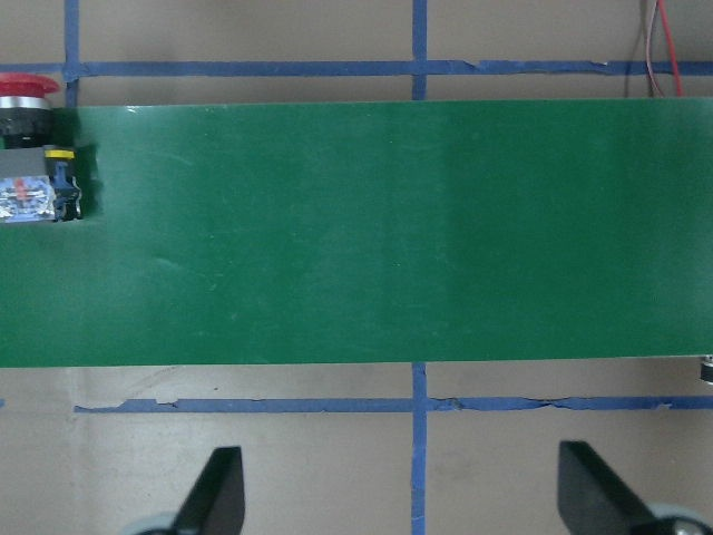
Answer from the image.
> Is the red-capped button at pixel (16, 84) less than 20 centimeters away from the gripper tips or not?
No
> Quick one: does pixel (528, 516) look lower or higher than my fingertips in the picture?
Lower
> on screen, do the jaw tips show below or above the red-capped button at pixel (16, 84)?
Below
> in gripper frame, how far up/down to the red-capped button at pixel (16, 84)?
Up: 14.7 centimeters
